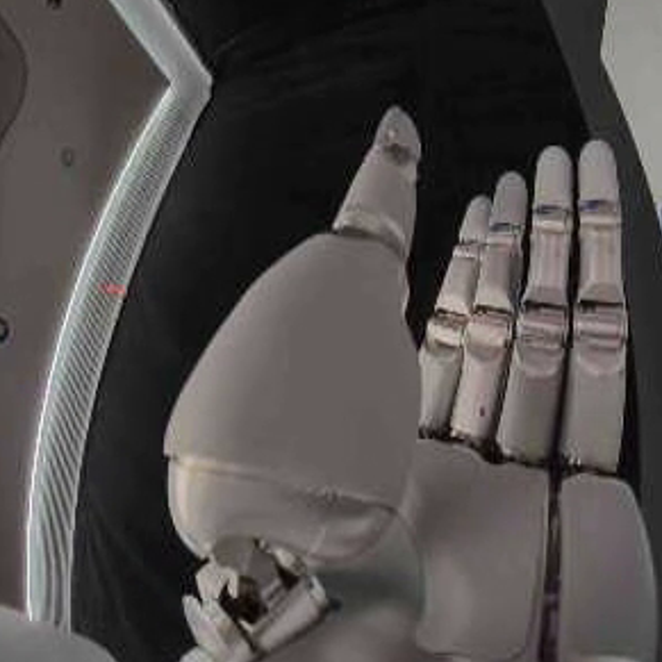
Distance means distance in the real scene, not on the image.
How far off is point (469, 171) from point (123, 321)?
1554 mm

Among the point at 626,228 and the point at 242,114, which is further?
the point at 242,114

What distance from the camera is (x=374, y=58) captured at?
97.9 cm

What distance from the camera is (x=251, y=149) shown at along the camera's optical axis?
118.5cm

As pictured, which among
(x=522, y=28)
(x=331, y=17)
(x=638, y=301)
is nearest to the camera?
(x=638, y=301)

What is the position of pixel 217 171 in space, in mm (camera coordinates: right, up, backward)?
(-527, 547, -1270)

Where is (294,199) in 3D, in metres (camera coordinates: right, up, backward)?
(-0.127, 0.344, -0.980)

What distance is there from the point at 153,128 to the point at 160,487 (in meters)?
1.372

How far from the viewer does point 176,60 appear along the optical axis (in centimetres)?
136.1

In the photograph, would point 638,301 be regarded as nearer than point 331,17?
Yes

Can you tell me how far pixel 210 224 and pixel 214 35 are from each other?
0.960 metres

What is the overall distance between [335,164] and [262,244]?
31.6 cm

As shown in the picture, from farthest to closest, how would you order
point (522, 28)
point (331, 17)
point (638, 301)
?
point (331, 17), point (522, 28), point (638, 301)

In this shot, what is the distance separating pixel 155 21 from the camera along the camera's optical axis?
1.207 metres

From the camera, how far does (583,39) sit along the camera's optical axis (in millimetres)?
251

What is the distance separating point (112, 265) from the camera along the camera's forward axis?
1346mm

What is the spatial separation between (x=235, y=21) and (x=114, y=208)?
3.200ft

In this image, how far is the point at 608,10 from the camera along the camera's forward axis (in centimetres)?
16.5

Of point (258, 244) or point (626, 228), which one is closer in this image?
point (626, 228)

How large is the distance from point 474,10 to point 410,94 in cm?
44.1

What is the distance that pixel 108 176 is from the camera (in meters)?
1.257

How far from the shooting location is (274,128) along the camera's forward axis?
1146 millimetres

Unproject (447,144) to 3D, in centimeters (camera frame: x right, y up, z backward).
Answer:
(31.8, 41.3, -75.0)
